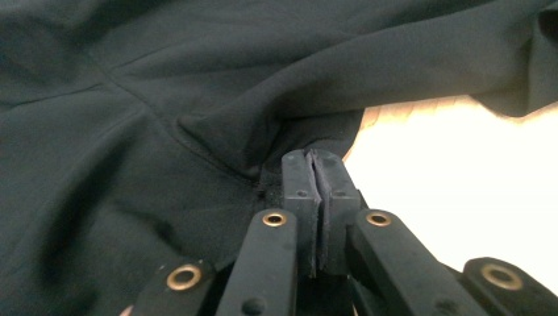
Find out if the point at (44, 46) is farther than 10 in from the camera
(Y/N)
=> N.
Taking the point at (261, 300) as the reference, how far behind it is the point at (337, 238) in depth (inches)?
=> 1.2 in.
Can you tell if the point at (466, 146) is more than 10 in away from the camera? (Y/N)
=> N.
I need to know: is the point at (171, 278) over 3 in from the camera? (Y/N)
=> N.
